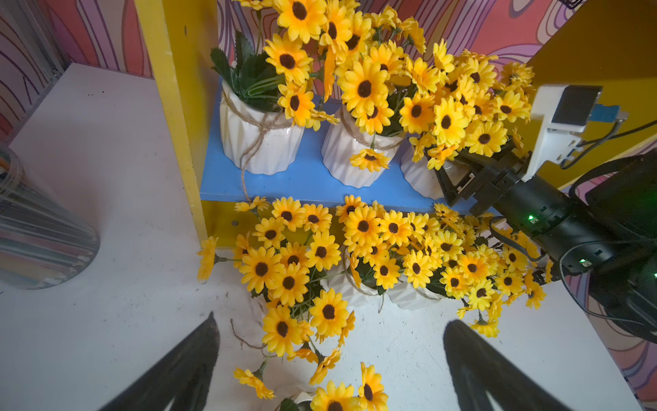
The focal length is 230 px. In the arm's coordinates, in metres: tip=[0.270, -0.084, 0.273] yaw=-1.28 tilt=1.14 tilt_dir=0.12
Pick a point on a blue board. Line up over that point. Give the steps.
Blue board: pixel (311, 163)
Where the gripper would land: (277, 357)
Error right in the picture ≈ 0.016 m
Error up in the picture ≈ 0.203 m
Picture right, in the arm's axes = (cos(yaw), sin(yaw)) = (cos(-1.28), sin(-1.28)) = (0.287, -0.958)
Picture up, in the arm's axes = (-sin(yaw), cos(yaw)) = (0.958, 0.287)
Move = error right · picture right + error up · picture up = 0.016 · (0.287, -0.958) + 0.203 · (0.958, 0.287) = (0.199, 0.043) m
Target = tip + move = (0.270, -0.084) + (0.199, 0.043) = (0.469, -0.041) m
Distance to move = √(0.199² + 0.043²) = 0.204 m
Lined up already (within 0.02 m)? 0.204 ≥ 0.02, so no
